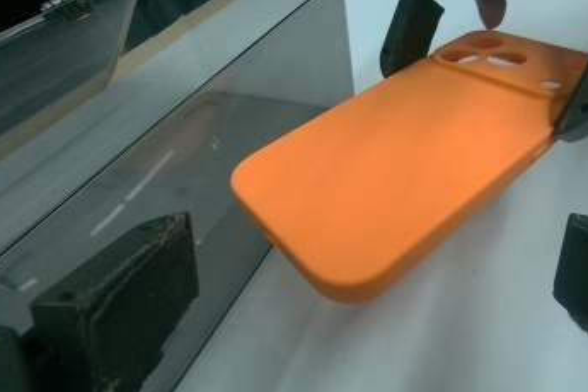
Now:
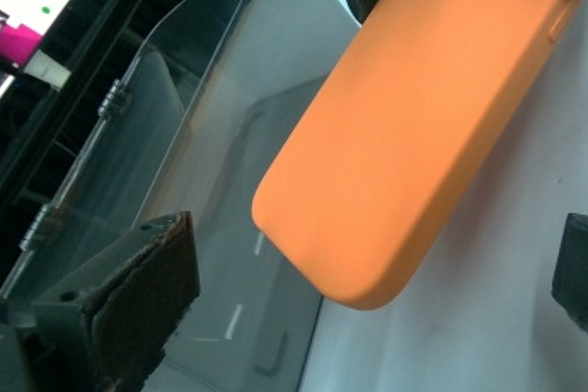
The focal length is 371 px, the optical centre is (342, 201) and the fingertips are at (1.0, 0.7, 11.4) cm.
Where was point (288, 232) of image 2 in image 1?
[276, 211]
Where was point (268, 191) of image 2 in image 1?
[252, 170]
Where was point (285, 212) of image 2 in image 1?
[273, 193]
